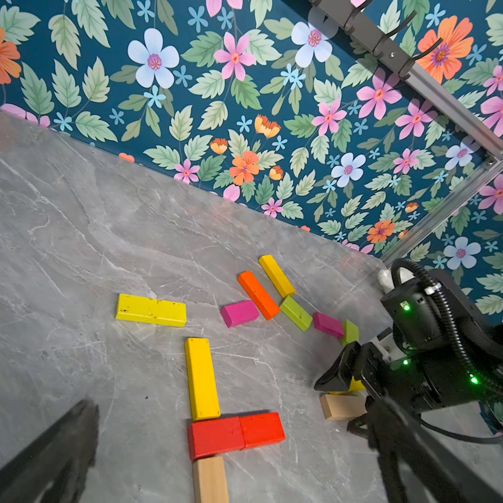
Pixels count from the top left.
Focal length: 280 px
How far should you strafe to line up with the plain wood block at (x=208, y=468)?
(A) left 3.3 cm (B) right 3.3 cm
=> A
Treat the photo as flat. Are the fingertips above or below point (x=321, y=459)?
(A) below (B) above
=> B
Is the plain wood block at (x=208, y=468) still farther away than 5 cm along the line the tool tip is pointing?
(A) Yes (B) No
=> A
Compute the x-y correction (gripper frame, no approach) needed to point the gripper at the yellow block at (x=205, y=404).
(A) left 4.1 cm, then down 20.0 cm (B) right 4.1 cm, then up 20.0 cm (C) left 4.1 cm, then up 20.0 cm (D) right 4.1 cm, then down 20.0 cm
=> A
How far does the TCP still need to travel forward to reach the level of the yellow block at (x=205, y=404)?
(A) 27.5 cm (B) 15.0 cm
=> B
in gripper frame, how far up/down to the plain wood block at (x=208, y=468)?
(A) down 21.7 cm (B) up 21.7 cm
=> A
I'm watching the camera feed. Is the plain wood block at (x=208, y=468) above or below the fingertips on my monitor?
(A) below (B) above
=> A
